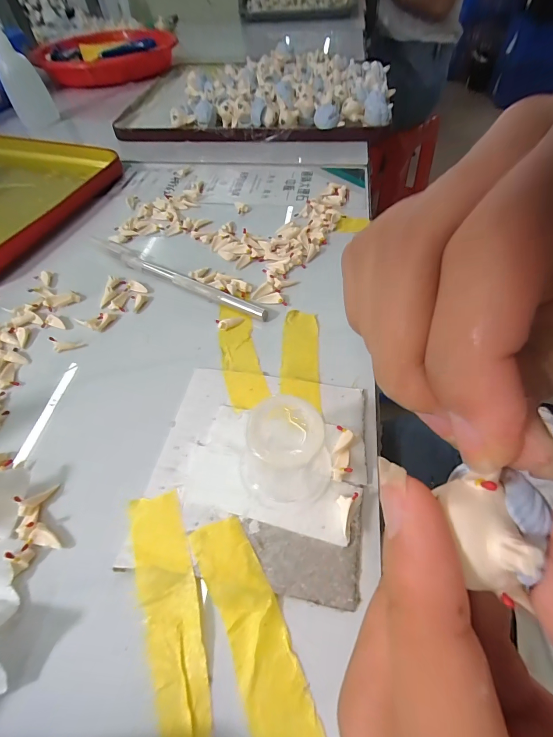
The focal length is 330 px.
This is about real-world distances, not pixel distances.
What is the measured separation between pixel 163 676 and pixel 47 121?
55.8 centimetres

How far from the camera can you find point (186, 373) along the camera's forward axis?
0.178 meters

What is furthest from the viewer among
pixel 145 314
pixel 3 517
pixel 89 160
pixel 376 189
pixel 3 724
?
pixel 376 189

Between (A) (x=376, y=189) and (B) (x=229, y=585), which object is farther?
(A) (x=376, y=189)

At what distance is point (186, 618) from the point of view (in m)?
0.116

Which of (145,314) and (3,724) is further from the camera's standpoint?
(145,314)

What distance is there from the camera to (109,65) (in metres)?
0.472

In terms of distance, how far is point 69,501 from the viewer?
0.469ft

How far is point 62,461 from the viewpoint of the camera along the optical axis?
0.504ft

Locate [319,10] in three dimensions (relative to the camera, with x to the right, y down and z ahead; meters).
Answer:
(0.091, -0.760, 0.702)

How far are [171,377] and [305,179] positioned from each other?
0.232m

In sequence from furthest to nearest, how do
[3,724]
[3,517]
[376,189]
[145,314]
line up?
[376,189]
[145,314]
[3,517]
[3,724]

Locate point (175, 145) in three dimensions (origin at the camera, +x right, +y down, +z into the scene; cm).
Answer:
(-11.0, -24.1, 35.7)

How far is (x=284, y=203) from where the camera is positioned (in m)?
0.281

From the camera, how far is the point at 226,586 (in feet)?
0.390

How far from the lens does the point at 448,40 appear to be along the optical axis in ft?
3.257

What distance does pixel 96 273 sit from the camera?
23.0cm

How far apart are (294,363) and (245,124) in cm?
30.3

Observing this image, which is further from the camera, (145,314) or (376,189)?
(376,189)

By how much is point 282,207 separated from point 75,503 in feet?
0.830

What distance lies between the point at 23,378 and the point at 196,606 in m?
0.152

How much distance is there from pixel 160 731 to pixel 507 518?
120 millimetres

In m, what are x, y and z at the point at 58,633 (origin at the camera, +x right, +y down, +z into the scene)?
(-0.077, 0.093, 0.117)
